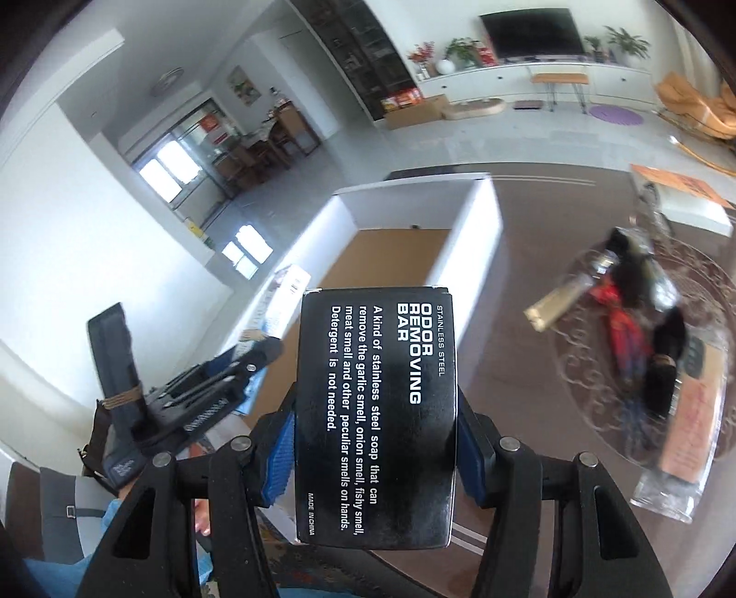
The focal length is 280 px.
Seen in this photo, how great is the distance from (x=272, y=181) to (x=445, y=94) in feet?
8.906

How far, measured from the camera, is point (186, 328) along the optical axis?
1.792 meters

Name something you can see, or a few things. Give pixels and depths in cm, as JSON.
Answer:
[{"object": "black odor removing bar box", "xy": [374, 414], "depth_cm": 9.5}]

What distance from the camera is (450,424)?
91mm

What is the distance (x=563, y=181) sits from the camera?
0.388m

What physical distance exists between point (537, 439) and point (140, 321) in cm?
222.4

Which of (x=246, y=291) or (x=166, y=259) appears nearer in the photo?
(x=166, y=259)

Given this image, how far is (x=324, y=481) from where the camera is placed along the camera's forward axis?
0.281ft

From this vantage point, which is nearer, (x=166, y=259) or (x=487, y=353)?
(x=487, y=353)

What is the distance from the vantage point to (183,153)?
3.579 meters

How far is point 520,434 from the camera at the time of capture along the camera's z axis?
0.233 m

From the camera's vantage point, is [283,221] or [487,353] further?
[283,221]

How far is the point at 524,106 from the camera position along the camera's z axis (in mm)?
1757

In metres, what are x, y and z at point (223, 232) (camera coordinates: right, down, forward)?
(-1.955, -1.084, 3.244)

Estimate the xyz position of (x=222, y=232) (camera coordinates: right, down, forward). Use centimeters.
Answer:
(-199.6, -111.2, 328.3)

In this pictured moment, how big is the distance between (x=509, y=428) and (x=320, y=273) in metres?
0.431

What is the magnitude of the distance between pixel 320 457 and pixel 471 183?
36.7cm

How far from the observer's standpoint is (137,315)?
4.880 feet
